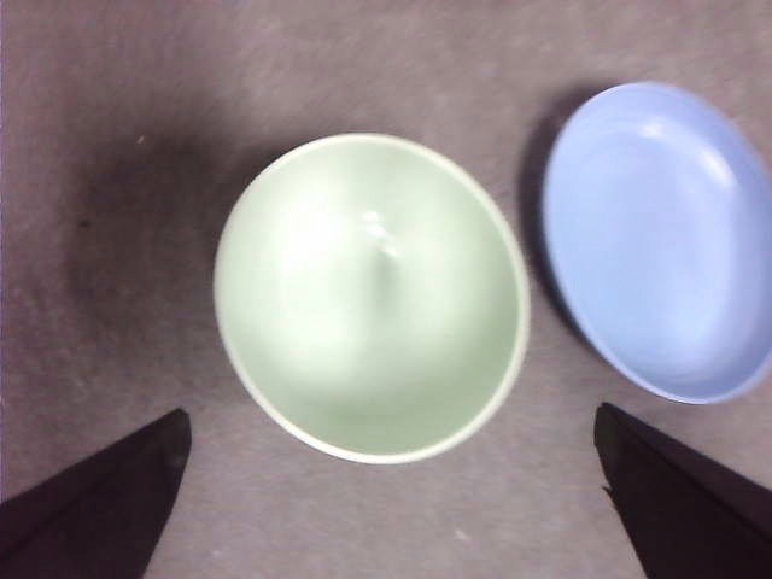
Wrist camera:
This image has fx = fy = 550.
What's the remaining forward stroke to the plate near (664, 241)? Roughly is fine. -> 0.24 meters
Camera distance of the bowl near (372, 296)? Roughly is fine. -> 0.28 meters
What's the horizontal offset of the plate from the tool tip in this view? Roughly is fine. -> right 0.17 meters
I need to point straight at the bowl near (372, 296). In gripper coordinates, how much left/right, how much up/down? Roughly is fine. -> left 0.01 meters, then down 0.03 meters
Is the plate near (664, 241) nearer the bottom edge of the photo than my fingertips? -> no
